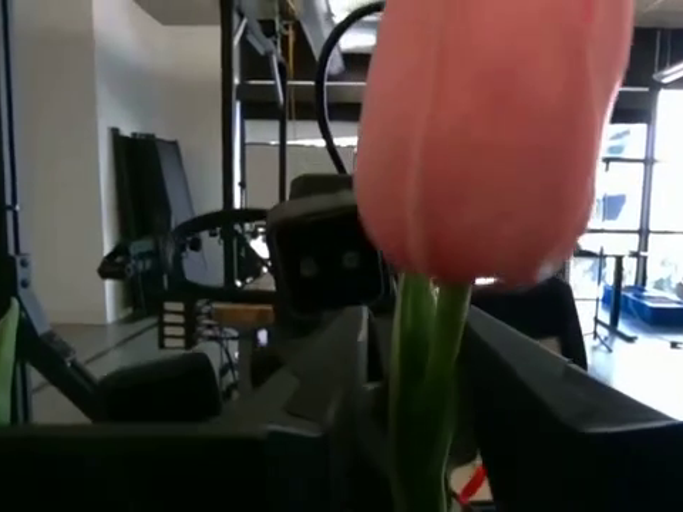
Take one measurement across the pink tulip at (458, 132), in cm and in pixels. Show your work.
Physical span ≈ 3.6 cm
Edge pixels: (362, 123), (598, 147)
Span in pixels = √((598 − 362)² + (147 − 123)²) = 237 px
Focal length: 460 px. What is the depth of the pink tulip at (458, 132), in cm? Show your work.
Depth = focal length × physical span ÷ span in pixels = 460 × 3.6 ÷ 237 = 7.0 cm
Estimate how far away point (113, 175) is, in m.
4.000
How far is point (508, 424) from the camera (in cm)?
7.7
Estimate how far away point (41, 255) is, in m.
3.799
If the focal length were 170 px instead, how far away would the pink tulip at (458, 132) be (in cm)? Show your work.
Depth = focal length × physical span ÷ span in pixels = 170 × 3.6 ÷ 237 = 2.6 cm
